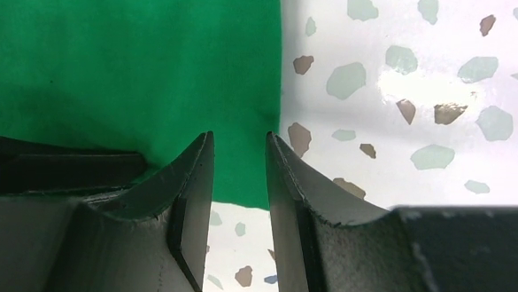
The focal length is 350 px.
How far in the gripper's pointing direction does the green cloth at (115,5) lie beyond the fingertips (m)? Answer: About 0.066 m
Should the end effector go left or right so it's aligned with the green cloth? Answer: Left
